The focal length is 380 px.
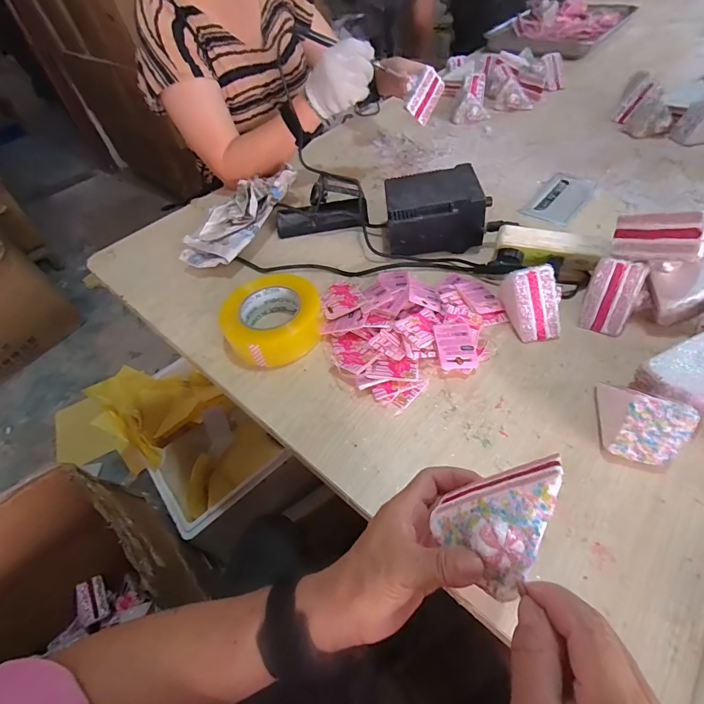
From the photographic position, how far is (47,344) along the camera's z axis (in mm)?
1523

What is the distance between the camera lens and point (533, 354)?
1.531 ft

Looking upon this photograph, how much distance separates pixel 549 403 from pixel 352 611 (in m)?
0.302

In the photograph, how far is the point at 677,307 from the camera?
0.445m

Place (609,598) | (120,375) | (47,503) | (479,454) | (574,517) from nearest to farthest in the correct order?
(609,598) < (574,517) < (479,454) < (47,503) < (120,375)

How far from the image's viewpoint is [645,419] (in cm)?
34.3

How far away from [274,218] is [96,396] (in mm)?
675

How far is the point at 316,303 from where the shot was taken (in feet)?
1.665

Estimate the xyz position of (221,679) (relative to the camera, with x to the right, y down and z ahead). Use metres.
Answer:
(-0.088, 0.220, 0.257)

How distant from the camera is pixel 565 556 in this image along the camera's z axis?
12.92 inches

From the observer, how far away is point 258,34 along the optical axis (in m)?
0.809

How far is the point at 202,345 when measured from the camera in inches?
21.33

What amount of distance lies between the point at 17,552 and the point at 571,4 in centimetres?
245.1

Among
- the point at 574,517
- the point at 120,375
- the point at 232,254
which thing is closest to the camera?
the point at 574,517

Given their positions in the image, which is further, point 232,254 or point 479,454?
point 232,254

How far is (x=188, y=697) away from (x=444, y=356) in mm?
374

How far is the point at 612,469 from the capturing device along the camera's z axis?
369 millimetres

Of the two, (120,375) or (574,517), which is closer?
(574,517)

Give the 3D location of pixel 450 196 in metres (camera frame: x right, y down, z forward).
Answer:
(0.144, -0.229, 0.561)

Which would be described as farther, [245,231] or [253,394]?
[245,231]

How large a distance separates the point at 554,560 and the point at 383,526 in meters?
0.175

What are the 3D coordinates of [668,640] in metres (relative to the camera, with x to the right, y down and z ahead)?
(0.239, 0.217, 0.288)

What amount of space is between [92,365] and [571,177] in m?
1.678
